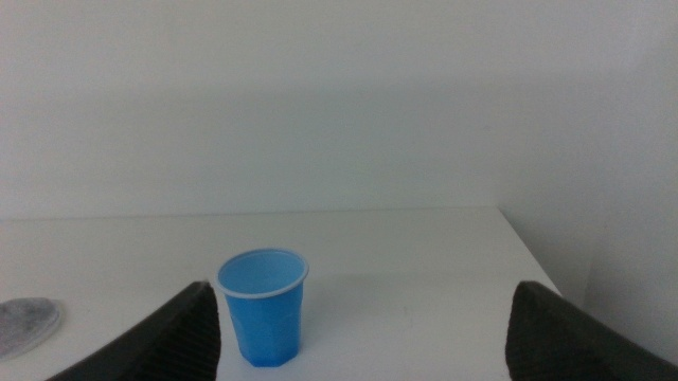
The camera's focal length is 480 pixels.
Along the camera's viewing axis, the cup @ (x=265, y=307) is 34.9 cm out.
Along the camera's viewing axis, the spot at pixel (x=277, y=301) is 34.9 cm out.
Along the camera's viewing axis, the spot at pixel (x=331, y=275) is 51.0 cm out.
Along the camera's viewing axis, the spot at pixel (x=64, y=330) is 43.4 cm out.
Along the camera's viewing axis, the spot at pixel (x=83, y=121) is 61.2 cm out.
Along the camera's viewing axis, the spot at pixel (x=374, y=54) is 57.9 cm out.
